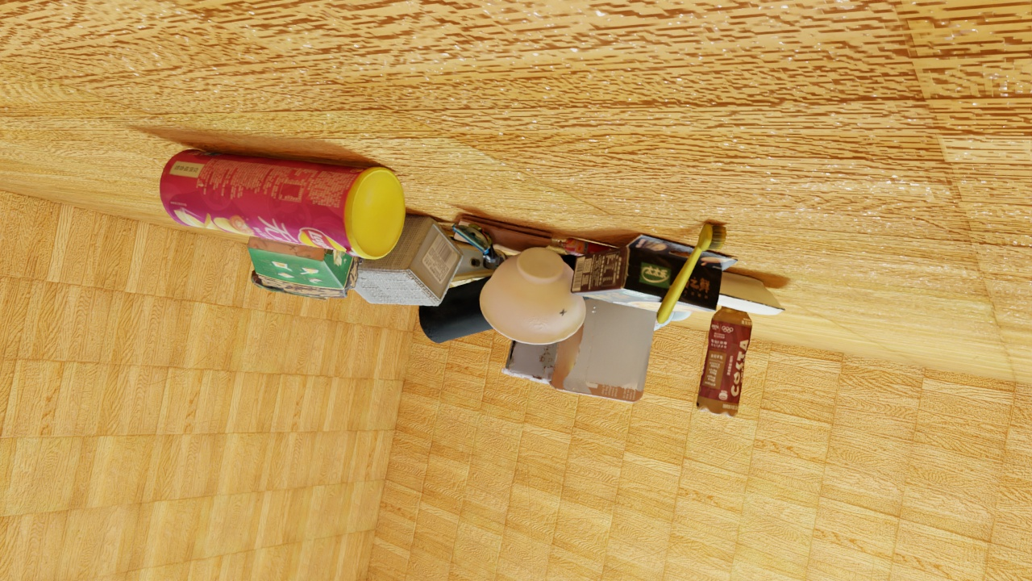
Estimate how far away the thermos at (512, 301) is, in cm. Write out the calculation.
Edges: (430, 339), (572, 268)
Physical span across the view ≈ 20.3 cm
Span in the image = sqrt((572 - 430)^2 + (339 - 268)^2) = 159 px
Focal length ≈ 740 px
Depth = focal length * physical span / span in the image = 740 * 20.3 / 159 = 94.5 cm
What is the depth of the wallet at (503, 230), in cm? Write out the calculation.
Edges: (454, 221), (551, 242)
Physical span across the view ≈ 11.0 cm
Span in the image = sqrt((551 - 454)^2 + (242 - 221)^2) = 99 px
Depth = focal length * physical span / span in the image = 740 * 11.0 / 99 = 82.2 cm
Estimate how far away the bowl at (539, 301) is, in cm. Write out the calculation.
Edges: (479, 302), (585, 303)
Physical span across the view ≈ 11.4 cm
Span in the image = sqrt((585 - 479)^2 + (303 - 302)^2) = 106 px
Depth = focal length * physical span / span in the image = 740 * 11.4 / 106 = 79.6 cm
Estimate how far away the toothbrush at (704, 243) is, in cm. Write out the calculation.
Edges: (719, 223), (663, 325)
Physical span across the view ≈ 9.8 cm
Span in the image = sqrt((719 - 663)^2 + (325 - 223)^2) = 116 px
Depth = focal length * physical span / span in the image = 740 * 9.8 / 116 = 62.5 cm
